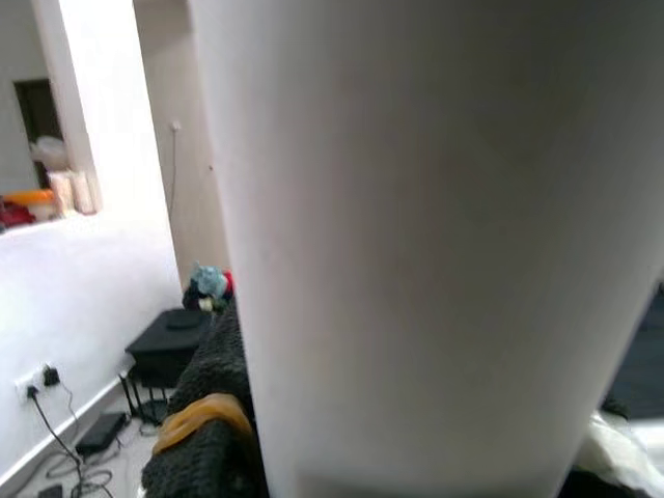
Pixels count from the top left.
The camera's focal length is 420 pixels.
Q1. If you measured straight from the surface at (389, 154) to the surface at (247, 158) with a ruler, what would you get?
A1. about 18 millimetres

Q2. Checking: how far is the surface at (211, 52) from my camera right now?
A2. about 50 millimetres

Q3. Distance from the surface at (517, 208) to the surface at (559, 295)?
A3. about 12 millimetres

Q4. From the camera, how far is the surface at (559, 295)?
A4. about 47 millimetres

